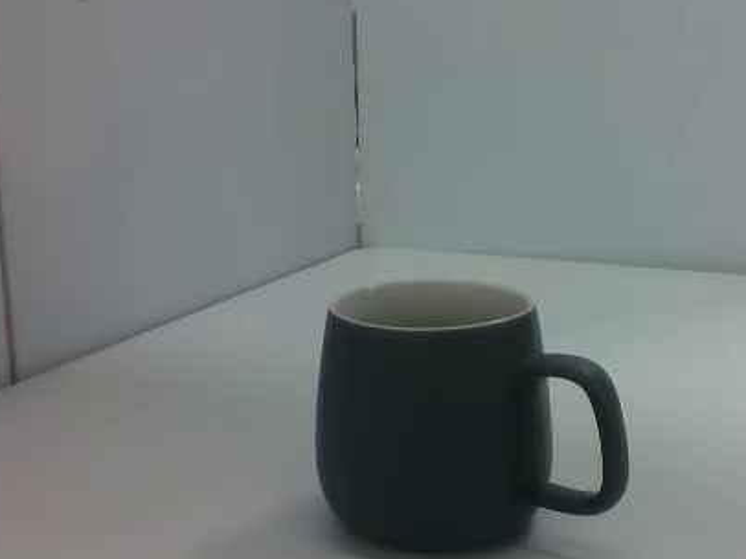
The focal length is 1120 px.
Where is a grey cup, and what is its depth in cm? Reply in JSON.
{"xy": [434, 412], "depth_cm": 38.2}
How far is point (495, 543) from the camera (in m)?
0.40
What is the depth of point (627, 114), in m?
0.83
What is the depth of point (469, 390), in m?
0.38
